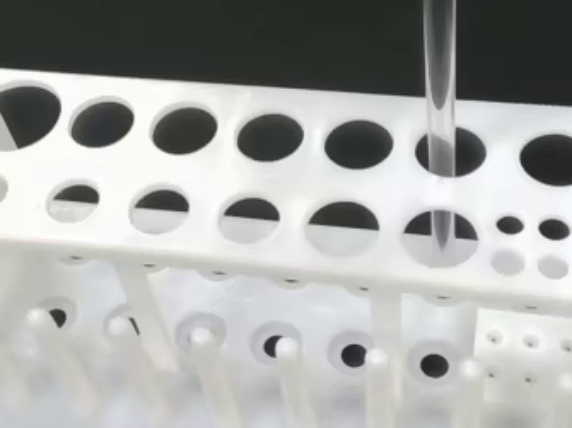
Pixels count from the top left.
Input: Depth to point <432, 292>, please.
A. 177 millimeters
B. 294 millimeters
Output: B. 294 millimeters
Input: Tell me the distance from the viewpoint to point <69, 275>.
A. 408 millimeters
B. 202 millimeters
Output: A. 408 millimeters
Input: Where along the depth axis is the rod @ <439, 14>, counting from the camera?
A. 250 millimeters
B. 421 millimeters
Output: A. 250 millimeters
